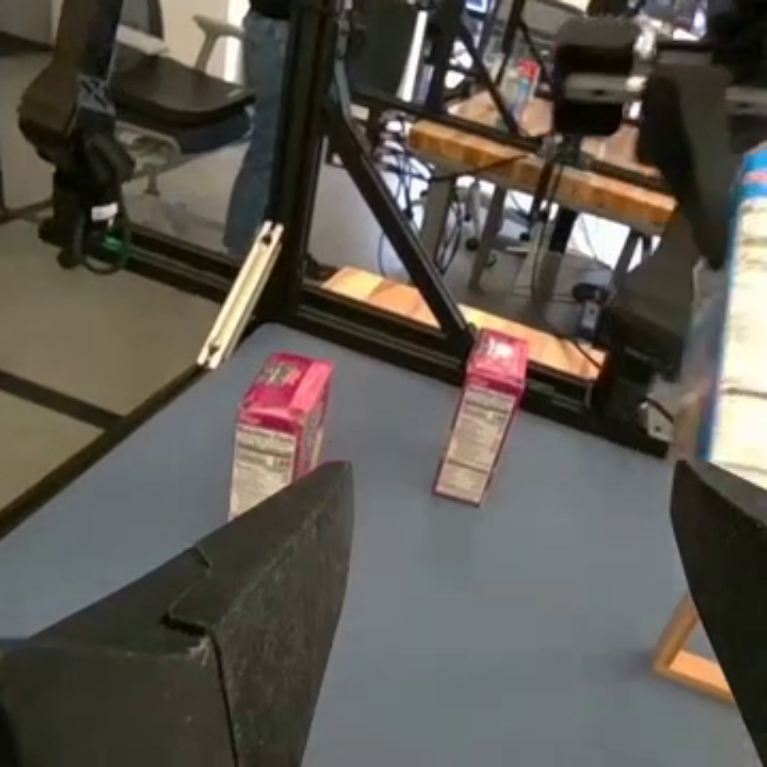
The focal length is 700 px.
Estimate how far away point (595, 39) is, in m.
0.276
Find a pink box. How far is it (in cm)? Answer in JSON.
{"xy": [495, 380], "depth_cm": 49.7}
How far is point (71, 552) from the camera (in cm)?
42.5
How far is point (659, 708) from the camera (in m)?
0.435
